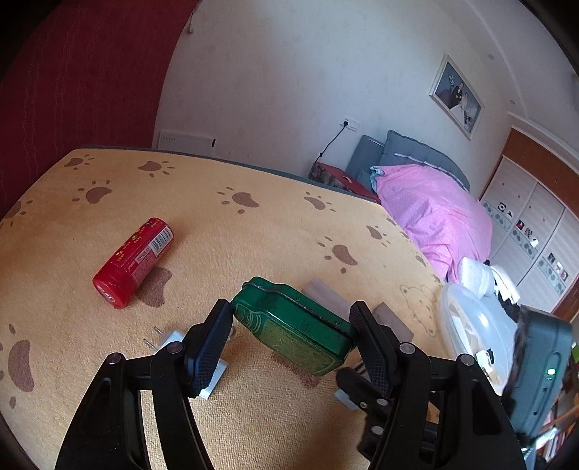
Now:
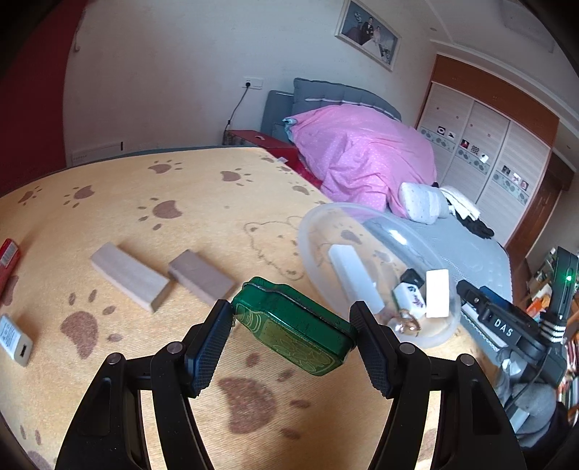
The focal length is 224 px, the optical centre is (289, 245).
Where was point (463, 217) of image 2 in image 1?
[504, 299]
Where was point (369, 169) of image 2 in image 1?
[441, 239]
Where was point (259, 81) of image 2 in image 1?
[356, 124]
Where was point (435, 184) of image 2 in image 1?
[487, 262]
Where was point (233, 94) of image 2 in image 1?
[330, 130]
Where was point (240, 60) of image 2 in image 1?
[344, 98]
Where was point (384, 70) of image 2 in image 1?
[464, 138]
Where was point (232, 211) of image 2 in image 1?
[388, 271]
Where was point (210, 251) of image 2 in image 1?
[386, 304]
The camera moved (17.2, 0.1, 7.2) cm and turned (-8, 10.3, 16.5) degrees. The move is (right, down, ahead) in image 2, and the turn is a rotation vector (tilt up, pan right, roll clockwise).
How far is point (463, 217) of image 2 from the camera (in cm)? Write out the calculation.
Match in image 1: (504, 299)
Lens distortion: too large to triangulate
Depth ≈ 161.2 cm
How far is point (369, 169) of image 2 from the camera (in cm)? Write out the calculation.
Match in image 1: (441, 239)
Lens distortion: too large to triangulate
Depth ≈ 108.5 cm
